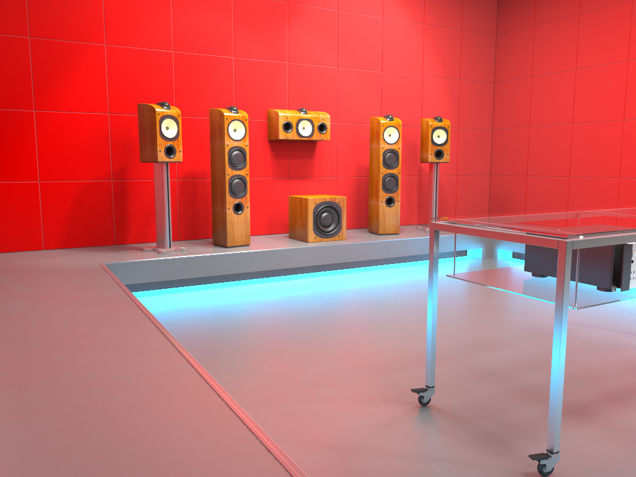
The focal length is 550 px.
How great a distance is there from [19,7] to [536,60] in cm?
458

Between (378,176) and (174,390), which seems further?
(378,176)

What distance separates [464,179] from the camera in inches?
235

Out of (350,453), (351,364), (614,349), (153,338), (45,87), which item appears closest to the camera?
(350,453)

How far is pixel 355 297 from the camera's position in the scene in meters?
3.64

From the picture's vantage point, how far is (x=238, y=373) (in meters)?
2.33

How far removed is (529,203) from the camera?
5700mm

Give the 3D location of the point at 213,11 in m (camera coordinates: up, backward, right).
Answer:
(1.83, -4.43, -0.84)

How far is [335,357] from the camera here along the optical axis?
252 cm

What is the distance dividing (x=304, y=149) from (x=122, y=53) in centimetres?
169

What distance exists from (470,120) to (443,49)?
2.66 ft

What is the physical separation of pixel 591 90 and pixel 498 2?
156 centimetres

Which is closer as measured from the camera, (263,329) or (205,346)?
(205,346)

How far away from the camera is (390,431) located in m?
1.82

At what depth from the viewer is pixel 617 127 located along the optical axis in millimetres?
4825

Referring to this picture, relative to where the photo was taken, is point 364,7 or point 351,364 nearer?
point 351,364

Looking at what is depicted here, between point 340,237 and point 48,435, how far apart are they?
3395 mm

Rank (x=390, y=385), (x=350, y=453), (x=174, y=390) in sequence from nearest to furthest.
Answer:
(x=174, y=390)
(x=350, y=453)
(x=390, y=385)

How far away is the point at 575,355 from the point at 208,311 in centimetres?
200

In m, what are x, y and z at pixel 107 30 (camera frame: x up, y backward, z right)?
(1.54, -4.07, -1.56)

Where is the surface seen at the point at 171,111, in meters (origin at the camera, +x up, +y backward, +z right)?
(0.88, -3.83, -1.02)

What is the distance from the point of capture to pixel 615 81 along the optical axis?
4819 mm

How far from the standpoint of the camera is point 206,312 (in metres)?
3.28
